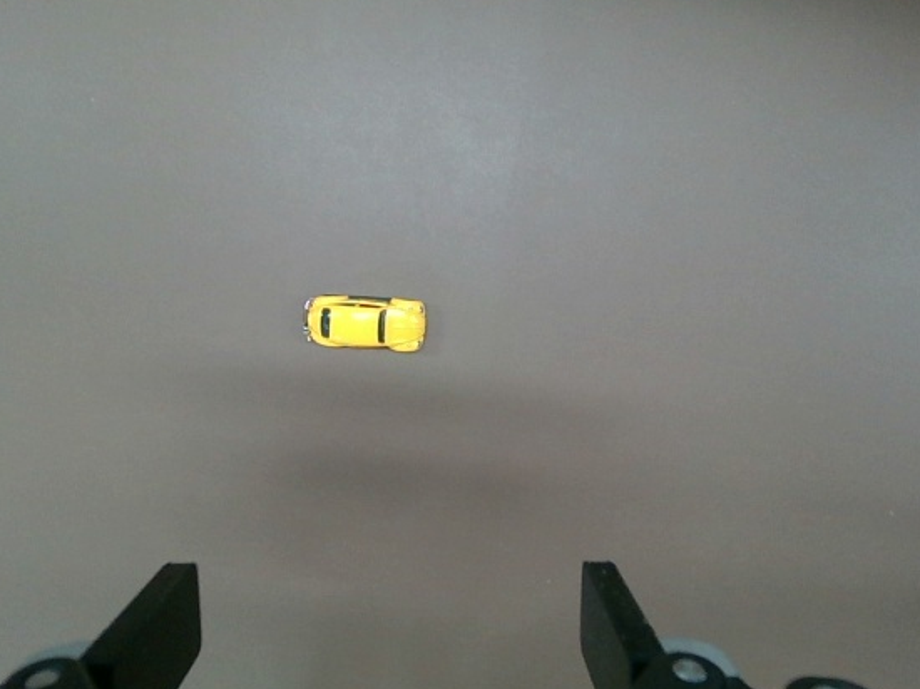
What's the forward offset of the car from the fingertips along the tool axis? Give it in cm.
40.4 centimetres.

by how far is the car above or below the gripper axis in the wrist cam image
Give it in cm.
Up by 3.4 centimetres.

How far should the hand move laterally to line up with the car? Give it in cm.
Left by 4.9 centimetres.

